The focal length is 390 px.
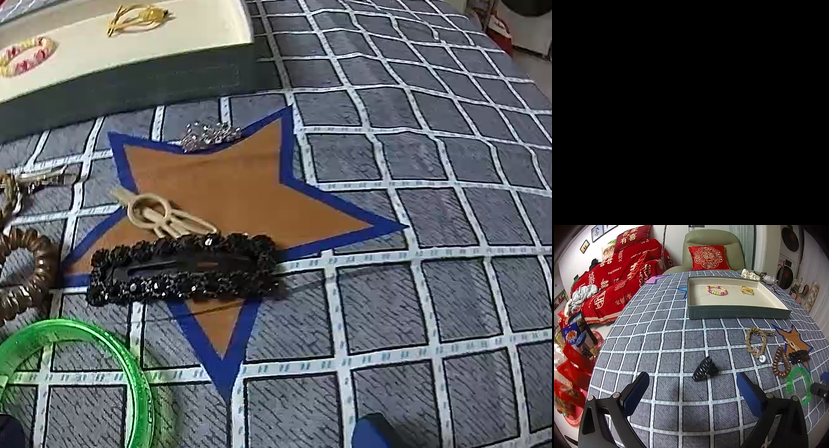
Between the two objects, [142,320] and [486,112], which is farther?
[486,112]

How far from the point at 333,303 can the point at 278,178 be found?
0.069m

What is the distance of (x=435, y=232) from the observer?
0.170 metres

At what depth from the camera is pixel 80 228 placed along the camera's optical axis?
0.170 m

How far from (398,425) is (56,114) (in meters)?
0.248

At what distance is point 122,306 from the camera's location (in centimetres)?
14.6

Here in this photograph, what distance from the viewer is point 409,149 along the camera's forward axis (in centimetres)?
20.4

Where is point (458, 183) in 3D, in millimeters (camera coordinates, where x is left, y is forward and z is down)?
(-98, 193, -26)

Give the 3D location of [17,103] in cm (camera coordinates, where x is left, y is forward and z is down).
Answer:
(15.1, 19.6, -8.4)

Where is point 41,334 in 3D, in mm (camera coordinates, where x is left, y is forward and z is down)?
(93, 130, 42)

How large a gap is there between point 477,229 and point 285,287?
3.98 inches

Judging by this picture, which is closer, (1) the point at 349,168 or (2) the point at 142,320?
(2) the point at 142,320

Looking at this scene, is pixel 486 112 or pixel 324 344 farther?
pixel 486 112

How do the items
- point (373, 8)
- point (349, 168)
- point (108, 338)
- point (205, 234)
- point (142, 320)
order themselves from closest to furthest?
point (108, 338) → point (142, 320) → point (205, 234) → point (349, 168) → point (373, 8)

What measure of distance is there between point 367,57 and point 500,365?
0.723 ft

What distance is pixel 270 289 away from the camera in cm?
14.9

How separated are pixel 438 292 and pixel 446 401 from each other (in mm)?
45

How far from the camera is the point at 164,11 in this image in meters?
0.316

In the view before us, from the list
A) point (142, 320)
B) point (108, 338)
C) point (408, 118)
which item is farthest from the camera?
point (408, 118)

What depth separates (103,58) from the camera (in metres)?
0.269

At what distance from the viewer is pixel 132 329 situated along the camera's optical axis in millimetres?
141

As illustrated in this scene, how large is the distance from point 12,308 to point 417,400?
0.164 metres

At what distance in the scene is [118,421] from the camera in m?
0.118
